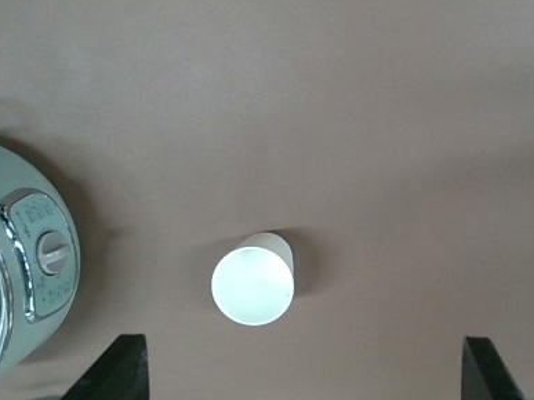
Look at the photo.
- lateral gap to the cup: 6.3 cm to the left
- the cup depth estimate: 46.8 cm
